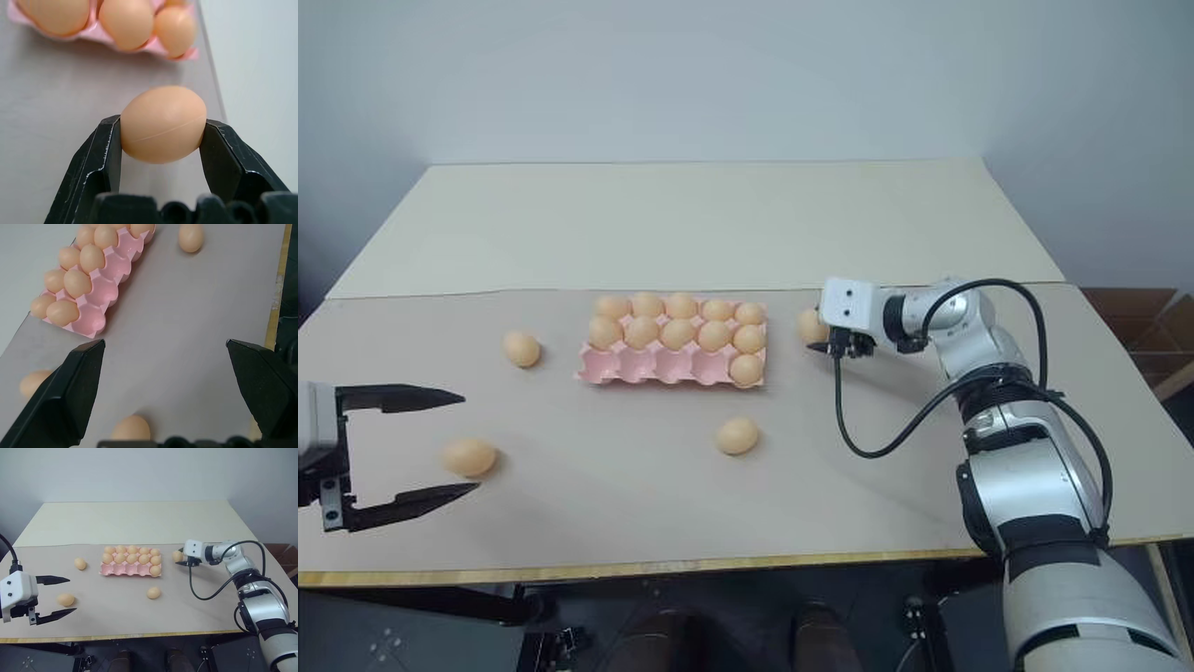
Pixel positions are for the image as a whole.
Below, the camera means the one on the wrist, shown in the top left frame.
the loose egg at <163, 123> - width: 4 centimetres
the loose egg at <163, 123> camera depth: 8 centimetres
